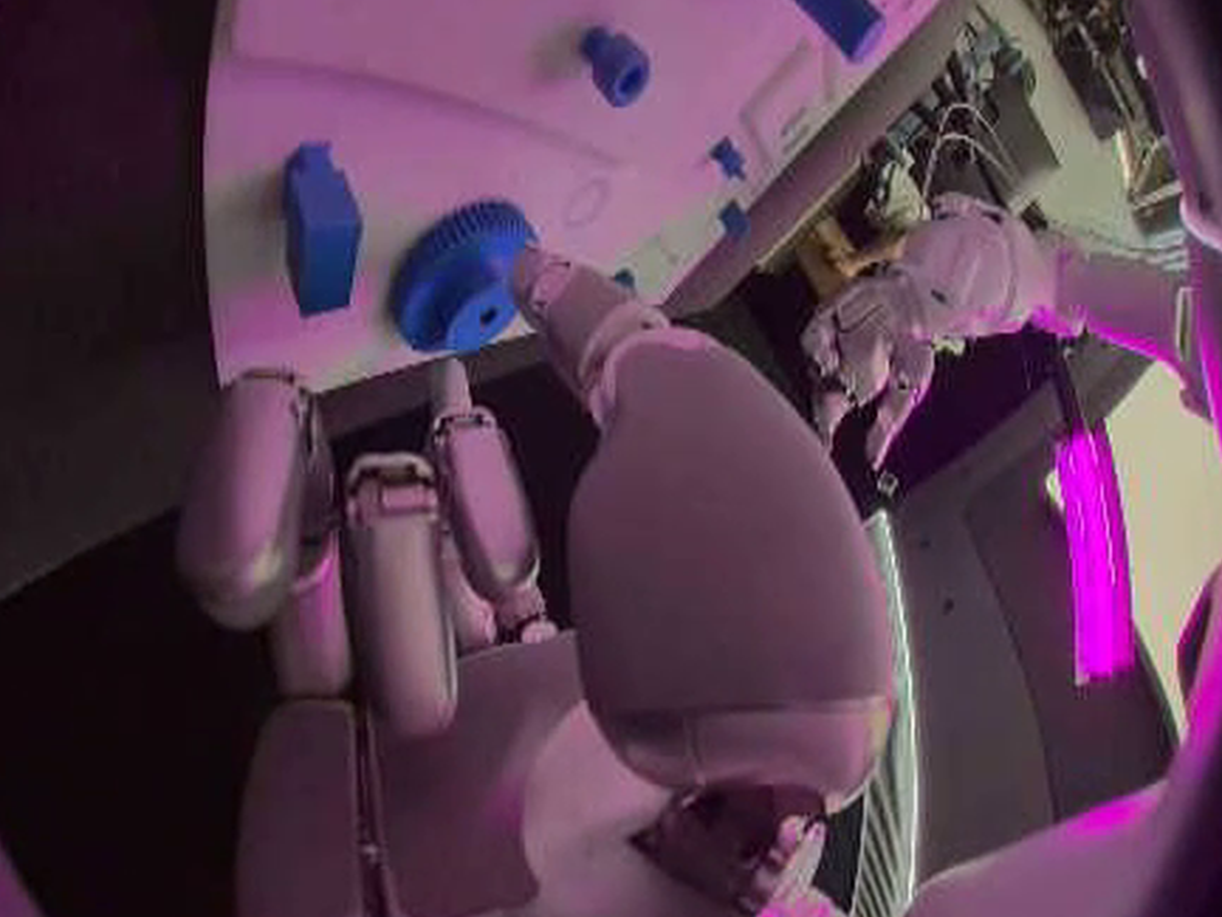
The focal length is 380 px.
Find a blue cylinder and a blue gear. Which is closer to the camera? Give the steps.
Blue cylinder: at (619, 66), depth ≈ 7.6 cm
Blue gear: at (450, 292), depth ≈ 12.6 cm
Compare the depths: 7.6 < 12.6
Closer to the camera: blue cylinder
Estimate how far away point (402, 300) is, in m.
0.121
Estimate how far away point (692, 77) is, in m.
0.121
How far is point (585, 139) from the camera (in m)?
0.119
